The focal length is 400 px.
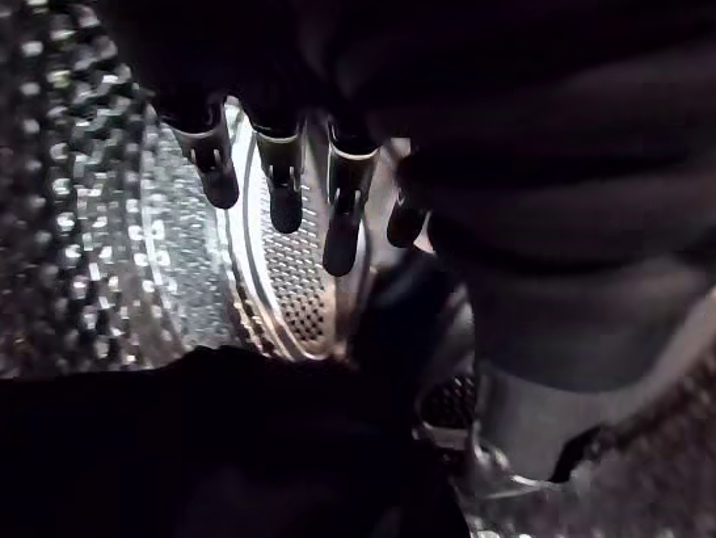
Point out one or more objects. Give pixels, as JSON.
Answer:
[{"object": "drum", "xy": [74, 260]}]

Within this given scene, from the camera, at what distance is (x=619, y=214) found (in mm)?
62

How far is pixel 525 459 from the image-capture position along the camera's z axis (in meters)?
0.073

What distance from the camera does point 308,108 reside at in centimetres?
10.5

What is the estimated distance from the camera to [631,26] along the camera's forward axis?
0.160 ft

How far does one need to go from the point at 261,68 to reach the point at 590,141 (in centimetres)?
6.7

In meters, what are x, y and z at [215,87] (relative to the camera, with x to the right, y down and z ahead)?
(-0.034, -0.043, 0.096)

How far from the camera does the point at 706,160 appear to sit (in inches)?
2.15

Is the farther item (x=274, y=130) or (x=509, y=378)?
(x=274, y=130)

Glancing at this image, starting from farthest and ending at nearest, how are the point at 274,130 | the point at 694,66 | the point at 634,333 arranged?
1. the point at 274,130
2. the point at 634,333
3. the point at 694,66

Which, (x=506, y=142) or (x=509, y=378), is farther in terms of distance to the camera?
(x=509, y=378)

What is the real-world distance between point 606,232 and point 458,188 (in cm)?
2.7

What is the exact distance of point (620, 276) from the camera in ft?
0.217

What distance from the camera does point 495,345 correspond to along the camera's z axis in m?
0.084

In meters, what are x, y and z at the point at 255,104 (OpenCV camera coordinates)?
(-0.026, -0.042, 0.102)

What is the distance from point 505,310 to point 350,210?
9.2 cm

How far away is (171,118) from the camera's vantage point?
121 mm
